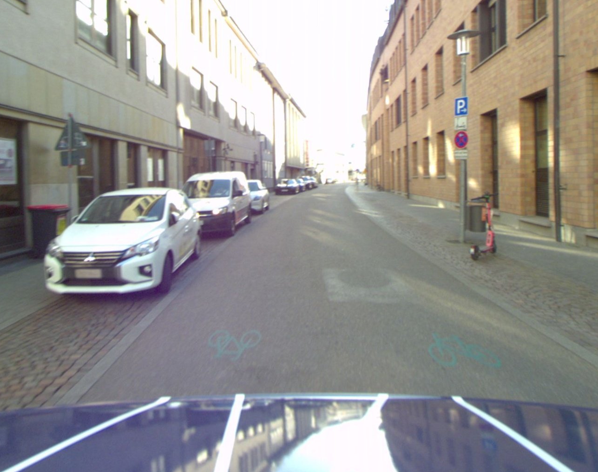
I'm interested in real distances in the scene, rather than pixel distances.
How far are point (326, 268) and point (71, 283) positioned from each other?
444 cm

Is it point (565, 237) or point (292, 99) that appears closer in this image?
point (565, 237)

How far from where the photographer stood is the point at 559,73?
960 cm

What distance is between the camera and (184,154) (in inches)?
726

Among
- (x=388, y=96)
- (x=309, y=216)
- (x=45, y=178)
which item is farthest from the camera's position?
(x=388, y=96)

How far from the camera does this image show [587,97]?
9003 mm

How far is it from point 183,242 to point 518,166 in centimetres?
968

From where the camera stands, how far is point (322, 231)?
13213mm

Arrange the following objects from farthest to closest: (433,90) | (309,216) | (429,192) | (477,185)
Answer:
(429,192), (433,90), (309,216), (477,185)

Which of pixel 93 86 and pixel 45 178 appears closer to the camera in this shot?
pixel 45 178

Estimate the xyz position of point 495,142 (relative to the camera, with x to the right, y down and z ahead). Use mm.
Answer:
(6351, -3194, 14880)

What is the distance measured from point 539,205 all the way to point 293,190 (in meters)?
26.7

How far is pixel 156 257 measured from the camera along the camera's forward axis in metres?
5.55

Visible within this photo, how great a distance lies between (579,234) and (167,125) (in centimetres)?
1351

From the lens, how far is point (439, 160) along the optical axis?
20.9 metres

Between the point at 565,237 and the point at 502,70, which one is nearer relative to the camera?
the point at 565,237

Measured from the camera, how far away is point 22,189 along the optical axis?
765cm

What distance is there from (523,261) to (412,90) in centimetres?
1960

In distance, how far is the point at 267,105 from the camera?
40365 millimetres

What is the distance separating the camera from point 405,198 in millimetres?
30317

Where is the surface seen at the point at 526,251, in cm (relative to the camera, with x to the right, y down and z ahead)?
(480, 26, 1012)

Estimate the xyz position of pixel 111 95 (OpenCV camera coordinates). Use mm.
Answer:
(-5422, -4009, 11100)

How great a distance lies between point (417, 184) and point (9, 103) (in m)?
22.8
